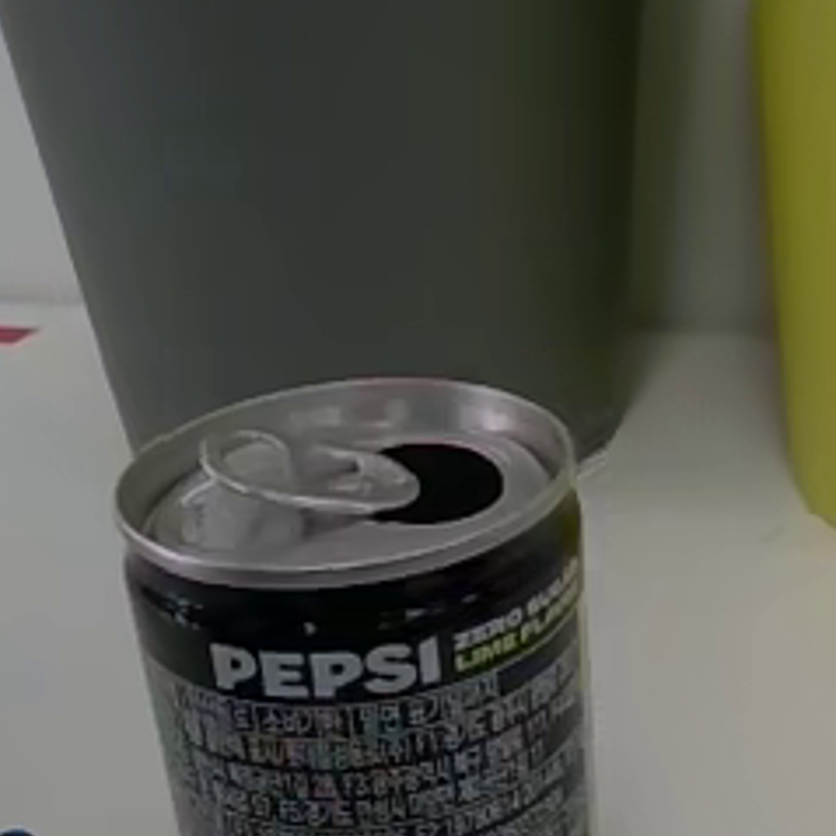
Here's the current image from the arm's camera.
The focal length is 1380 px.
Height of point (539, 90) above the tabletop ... 11.2 centimetres
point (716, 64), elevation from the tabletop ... 9.7 centimetres
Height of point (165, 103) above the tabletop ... 11.7 centimetres
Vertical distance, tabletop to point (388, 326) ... 5.7 centimetres
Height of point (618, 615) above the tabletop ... 0.0 centimetres
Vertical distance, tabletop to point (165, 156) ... 10.4 centimetres
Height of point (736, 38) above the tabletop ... 10.6 centimetres
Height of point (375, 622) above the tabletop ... 9.7 centimetres
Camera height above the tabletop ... 16.5 centimetres
